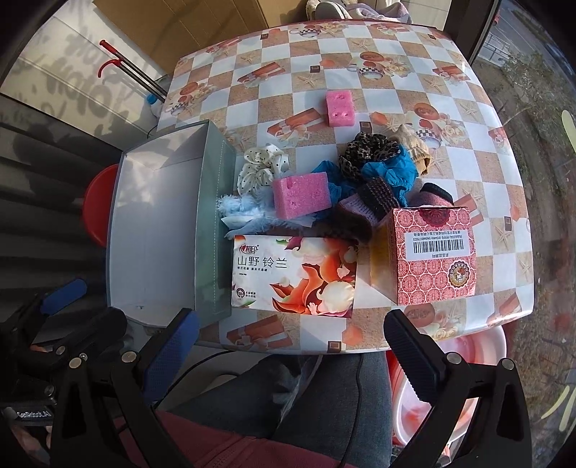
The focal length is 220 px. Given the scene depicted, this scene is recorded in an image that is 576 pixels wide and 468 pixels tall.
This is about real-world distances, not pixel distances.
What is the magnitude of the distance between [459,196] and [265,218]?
0.308 m

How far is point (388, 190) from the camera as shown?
21.8 cm

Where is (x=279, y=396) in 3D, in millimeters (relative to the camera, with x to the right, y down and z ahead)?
(-22, 290, 357)

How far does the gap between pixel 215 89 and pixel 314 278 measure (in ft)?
1.471

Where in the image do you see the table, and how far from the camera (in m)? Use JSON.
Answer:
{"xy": [467, 151], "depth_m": 0.273}

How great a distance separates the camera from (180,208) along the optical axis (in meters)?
0.364

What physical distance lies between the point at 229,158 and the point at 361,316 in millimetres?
315

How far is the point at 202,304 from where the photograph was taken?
0.826ft

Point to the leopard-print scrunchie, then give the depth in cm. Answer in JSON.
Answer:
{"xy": [367, 151], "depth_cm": 27.0}

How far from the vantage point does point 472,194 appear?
10.62 inches

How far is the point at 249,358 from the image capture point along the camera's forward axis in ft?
2.867

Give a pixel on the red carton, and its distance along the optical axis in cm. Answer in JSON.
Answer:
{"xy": [434, 256], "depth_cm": 14.7}

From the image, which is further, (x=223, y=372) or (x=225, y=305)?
(x=223, y=372)

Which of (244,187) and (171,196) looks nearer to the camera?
(244,187)

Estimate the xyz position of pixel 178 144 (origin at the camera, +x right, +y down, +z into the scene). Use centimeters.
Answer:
(-18.5, -16.8, 30.5)

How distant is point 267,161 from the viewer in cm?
30.3

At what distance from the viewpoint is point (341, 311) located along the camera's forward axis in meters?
0.243

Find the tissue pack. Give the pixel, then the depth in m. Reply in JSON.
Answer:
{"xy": [293, 274], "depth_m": 0.253}

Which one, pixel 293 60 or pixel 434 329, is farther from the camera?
pixel 293 60

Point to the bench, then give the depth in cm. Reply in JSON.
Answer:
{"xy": [396, 71], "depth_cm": 30.6}

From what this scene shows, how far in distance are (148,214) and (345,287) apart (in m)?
0.392

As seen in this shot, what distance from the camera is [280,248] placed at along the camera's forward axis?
0.260 meters
